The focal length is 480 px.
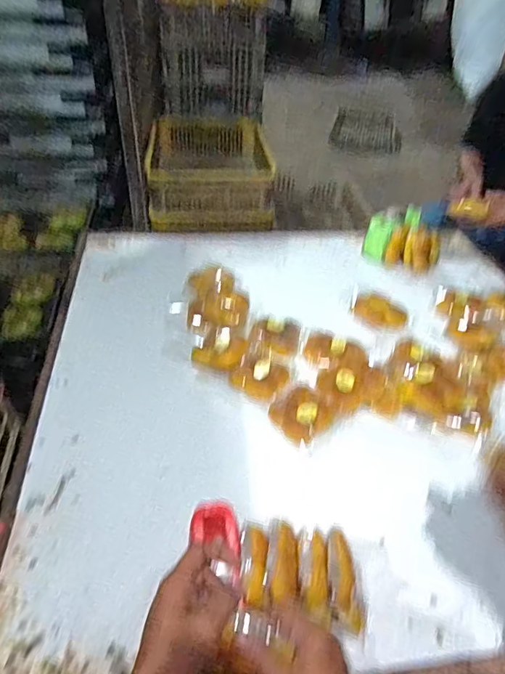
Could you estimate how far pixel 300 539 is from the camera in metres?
0.65

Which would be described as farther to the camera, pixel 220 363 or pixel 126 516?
pixel 220 363

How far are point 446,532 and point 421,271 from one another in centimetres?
80.6

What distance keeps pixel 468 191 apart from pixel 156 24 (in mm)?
1363

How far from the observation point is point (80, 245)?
1.44 m

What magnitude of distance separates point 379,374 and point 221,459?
0.35 m

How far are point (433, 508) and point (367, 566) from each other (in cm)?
16.6

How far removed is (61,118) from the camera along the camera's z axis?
1.63 meters

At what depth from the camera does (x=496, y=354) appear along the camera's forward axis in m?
1.07

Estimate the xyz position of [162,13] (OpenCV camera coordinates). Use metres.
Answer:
(-0.344, -1.242, 1.856)

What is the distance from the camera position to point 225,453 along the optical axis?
88.0 centimetres

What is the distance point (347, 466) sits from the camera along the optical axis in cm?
85.9

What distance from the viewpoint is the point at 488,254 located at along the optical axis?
59.35 inches

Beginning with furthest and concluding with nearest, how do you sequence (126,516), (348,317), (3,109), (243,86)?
(243,86)
(3,109)
(348,317)
(126,516)

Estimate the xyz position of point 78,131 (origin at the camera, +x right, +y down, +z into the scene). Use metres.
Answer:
(-0.596, -0.703, 1.656)

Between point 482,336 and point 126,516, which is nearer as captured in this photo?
point 126,516

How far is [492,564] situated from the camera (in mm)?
740

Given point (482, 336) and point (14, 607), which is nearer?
point (14, 607)

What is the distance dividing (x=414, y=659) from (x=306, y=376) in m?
0.54

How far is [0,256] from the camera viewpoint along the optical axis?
144.0 centimetres

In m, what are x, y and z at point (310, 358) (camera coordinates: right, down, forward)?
(0.128, 0.047, 1.068)

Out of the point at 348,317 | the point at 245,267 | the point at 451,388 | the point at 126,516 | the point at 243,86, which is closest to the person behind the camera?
the point at 126,516

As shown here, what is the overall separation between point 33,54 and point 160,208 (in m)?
0.61
